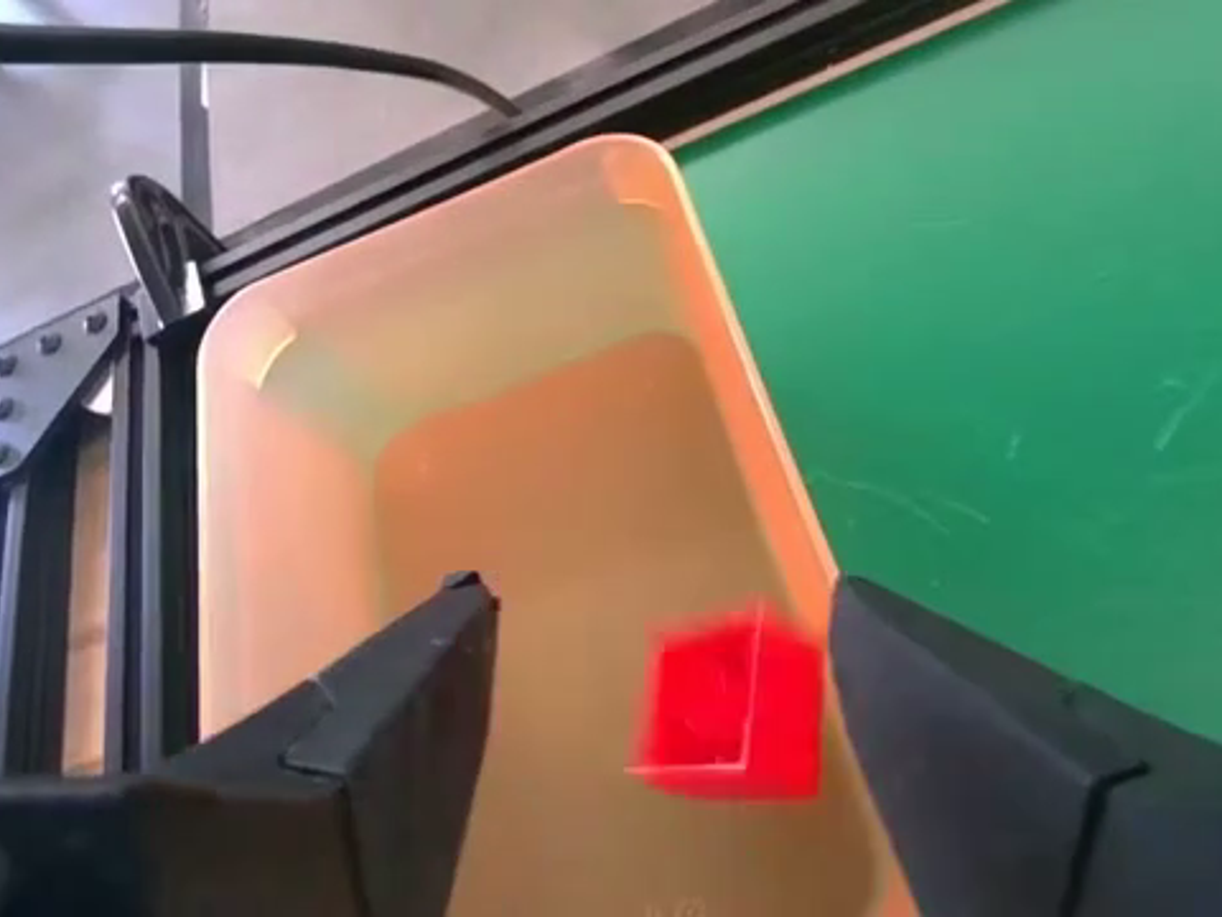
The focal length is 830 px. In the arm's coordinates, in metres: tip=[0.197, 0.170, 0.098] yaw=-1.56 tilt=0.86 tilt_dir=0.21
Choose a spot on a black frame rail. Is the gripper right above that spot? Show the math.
Black frame rail: pixel (151, 548)
Spot straight below the gripper: (738, 747)
Error right in the picture ≈ -0.190 m
Error up in the picture ≈ 0.072 m
Picture right, in the arm's axes = (cos(yaw), sin(yaw)) = (cos(-1.56), sin(-1.56)) = (0.011, -1.000)
Picture up, in the arm's axes = (-sin(yaw), cos(yaw)) = (1.000, 0.011)
Move = error right × picture right + error up × picture up = -0.190 × (0.011, -1.000) + 0.072 × (1.000, 0.011) = (0.070, 0.191) m
Goal = tip + move = (0.197, 0.170) + (0.070, 0.191) = (0.267, 0.361) m
Distance to move = √(0.070² + 0.191²) = 0.203 m
Lined up (within 0.02 m)? 0.203 ≥ 0.02, so no
